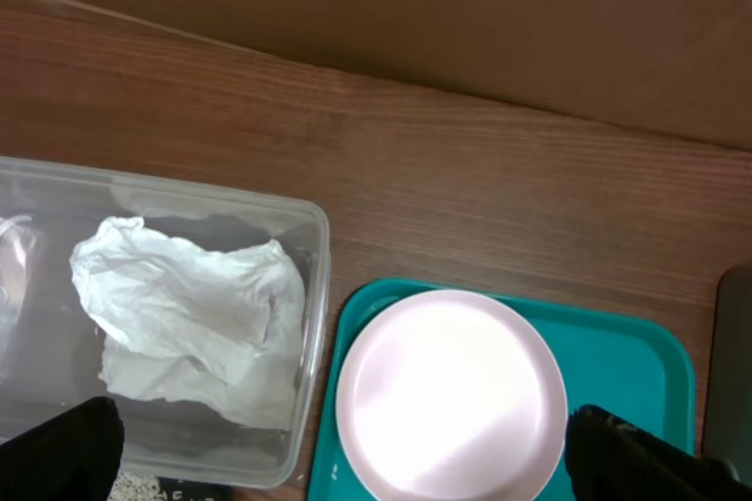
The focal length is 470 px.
Does the pink plate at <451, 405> appear on the left or right relative to the tool tip?

right

In gripper-forward terms, how far away is the pink plate from the tips?

22.7 cm

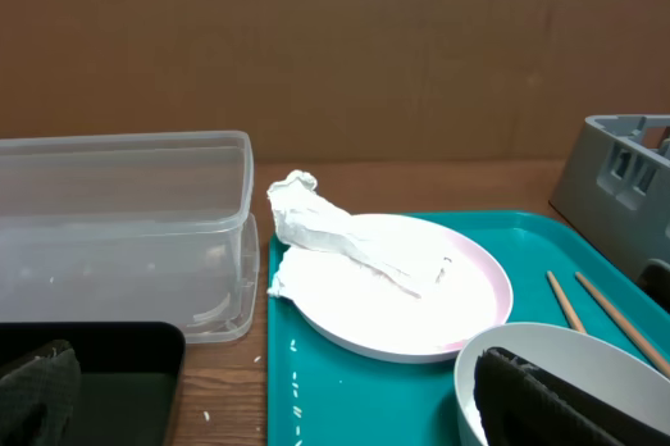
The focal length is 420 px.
Does the white napkin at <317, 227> appear on the left or right relative to the tool tip?

right

In gripper-forward terms, how far away is the white napkin from the tips?

26.6 cm

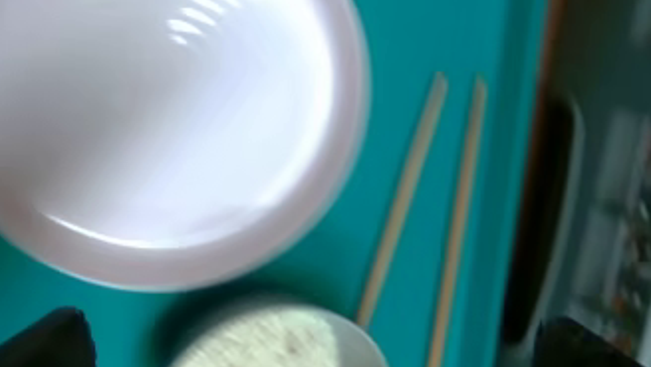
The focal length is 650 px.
Does the bowl at <147, 62> appear on the left or right relative to the tool tip?

left

In gripper-forward terms, how far away is the bowl at <147, 62> from the tips?

21.2 cm

